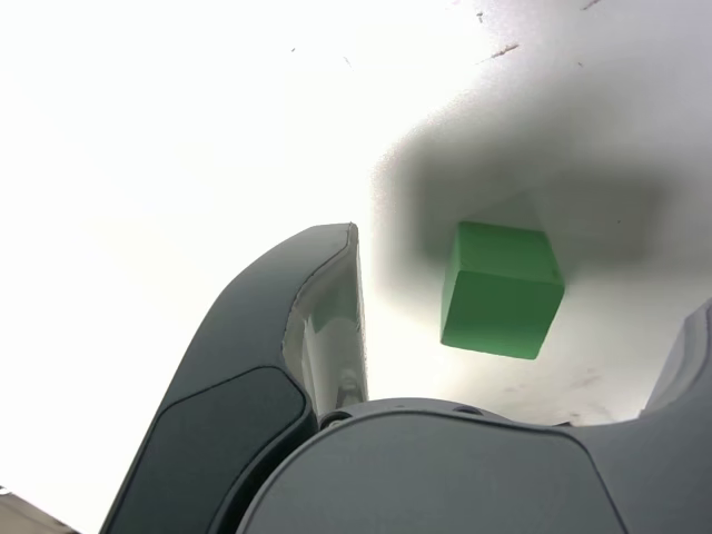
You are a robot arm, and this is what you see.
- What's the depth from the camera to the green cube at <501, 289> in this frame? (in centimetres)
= 16.4
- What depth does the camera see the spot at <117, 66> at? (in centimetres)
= 18.4
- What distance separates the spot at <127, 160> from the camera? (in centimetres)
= 21.0
